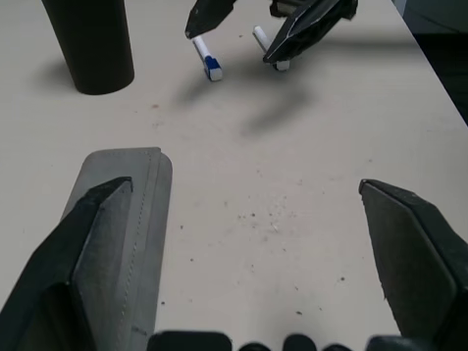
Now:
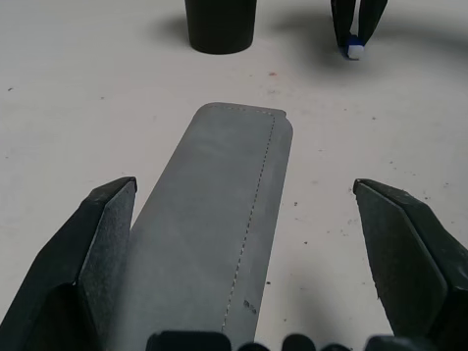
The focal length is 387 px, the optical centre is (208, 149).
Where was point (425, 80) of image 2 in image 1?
[286, 89]
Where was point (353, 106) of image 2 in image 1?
[227, 125]
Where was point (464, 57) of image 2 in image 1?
[317, 61]
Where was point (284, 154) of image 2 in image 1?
[162, 187]
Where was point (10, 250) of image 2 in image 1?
out of view
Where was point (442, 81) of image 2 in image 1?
[300, 87]
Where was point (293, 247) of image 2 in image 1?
[181, 268]
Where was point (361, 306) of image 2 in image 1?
[239, 306]
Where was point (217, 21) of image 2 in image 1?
[95, 64]
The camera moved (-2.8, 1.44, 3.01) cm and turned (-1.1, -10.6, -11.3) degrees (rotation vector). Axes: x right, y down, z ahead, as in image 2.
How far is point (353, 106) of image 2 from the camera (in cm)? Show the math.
In image 1: (227, 125)
Lens distortion: small
Corrected for the turn = (227, 125) rotated by (1.1, 10.6, 11.3) degrees = (305, 128)
Disparity in x = 305 - 353 = -48 px
Pixels from centre = 305 - 208 = 97 px
Depth = (focal length * move right - pixels from centre * move ahead) / disparity = (387 * (-2.8) - 97 * 3.01) / (-48) = (-1083.6 - 291.97) / (-48) = -1375.57 / (-48) = 28.7 cm
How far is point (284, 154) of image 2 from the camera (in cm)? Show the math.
In image 1: (162, 187)
Lens distortion: small
Corrected for the turn = (162, 187) rotated by (1.1, 10.6, 11.3) degrees = (228, 177)
Disparity in x = 228 - 284 = -56 px
Pixels from centre = 228 - 208 = 20 px
Depth = (focal length * move right - pixels from centre * move ahead) / disparity = (387 * (-2.8) - 20 * 3.01) / (-56) = (-1083.6 - 60.2) / (-56) = -1143.8 / (-56) = 20.4 cm
